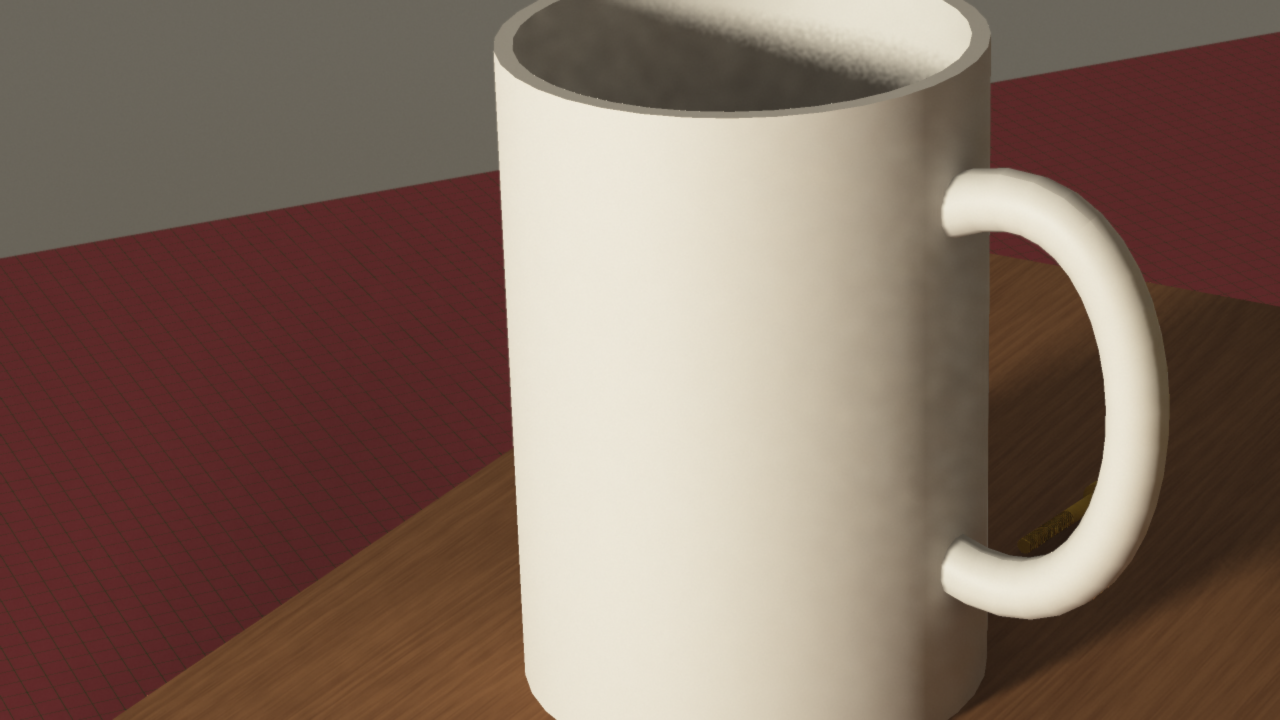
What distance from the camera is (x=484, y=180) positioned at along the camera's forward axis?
5.543 metres

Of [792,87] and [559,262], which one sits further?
[792,87]

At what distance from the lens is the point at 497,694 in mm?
610

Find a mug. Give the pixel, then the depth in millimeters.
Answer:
[781, 358], 554 millimeters

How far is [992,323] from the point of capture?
2.465ft

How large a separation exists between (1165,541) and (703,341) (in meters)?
0.137

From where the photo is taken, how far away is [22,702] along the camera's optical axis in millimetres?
4041

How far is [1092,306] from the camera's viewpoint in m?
0.550

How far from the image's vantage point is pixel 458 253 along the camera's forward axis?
17.271 ft

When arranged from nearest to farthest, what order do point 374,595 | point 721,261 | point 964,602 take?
point 721,261 → point 964,602 → point 374,595

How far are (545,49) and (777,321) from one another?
0.237ft

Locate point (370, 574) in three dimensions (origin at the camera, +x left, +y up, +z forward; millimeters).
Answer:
(49, -39, 653)

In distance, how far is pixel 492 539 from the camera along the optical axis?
665 millimetres

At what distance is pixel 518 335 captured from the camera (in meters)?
0.581

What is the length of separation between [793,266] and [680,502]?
4.4cm

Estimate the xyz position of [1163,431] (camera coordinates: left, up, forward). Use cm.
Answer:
(-8.1, -1.1, 55.5)

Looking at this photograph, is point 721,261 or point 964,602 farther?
point 964,602

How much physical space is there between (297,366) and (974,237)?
4358mm
